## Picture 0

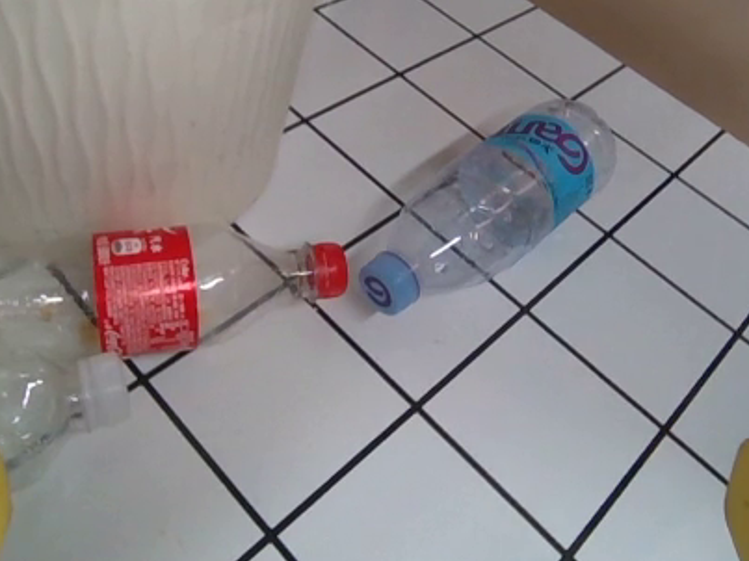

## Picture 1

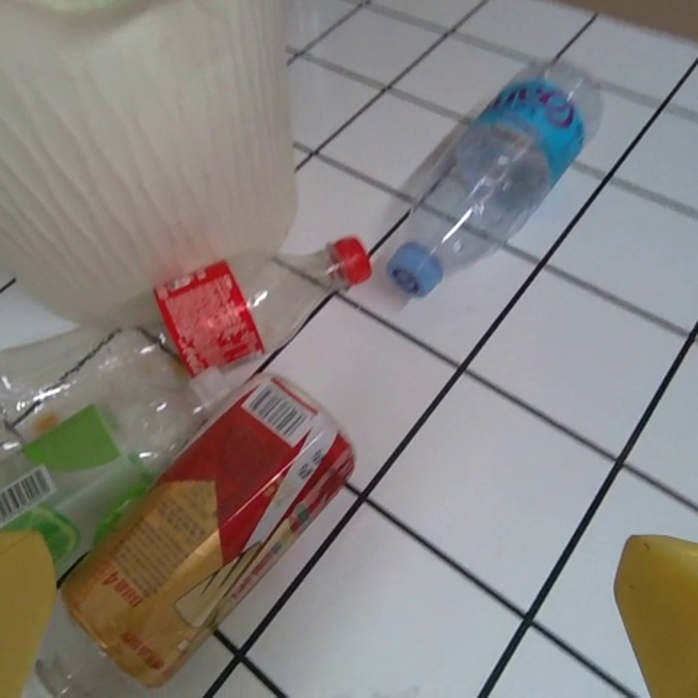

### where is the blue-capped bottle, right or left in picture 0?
Right.

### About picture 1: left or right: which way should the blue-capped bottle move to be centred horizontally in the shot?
Left.

